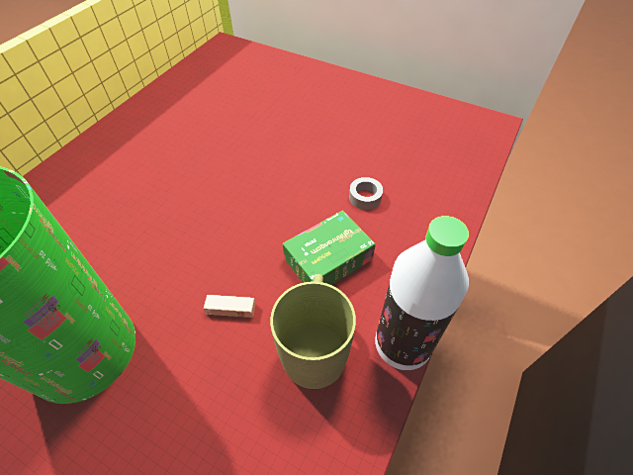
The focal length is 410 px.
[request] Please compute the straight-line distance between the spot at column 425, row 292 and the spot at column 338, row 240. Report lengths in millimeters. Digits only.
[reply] 206
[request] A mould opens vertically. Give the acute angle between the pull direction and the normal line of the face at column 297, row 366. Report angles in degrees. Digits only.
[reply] 89
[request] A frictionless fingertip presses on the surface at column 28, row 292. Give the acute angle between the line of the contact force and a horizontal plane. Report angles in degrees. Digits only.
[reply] 1
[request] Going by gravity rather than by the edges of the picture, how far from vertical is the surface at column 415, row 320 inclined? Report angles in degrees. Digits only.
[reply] 0
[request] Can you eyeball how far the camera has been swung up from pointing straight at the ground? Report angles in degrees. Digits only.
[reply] 37
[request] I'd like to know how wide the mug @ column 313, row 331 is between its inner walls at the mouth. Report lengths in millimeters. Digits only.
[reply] 78
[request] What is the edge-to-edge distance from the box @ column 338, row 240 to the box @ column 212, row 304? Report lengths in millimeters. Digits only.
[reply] 66
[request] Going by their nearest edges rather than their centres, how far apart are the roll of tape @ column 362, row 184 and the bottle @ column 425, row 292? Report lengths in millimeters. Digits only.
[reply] 177
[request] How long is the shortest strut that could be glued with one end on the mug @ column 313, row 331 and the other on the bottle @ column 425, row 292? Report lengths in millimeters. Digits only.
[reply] 33
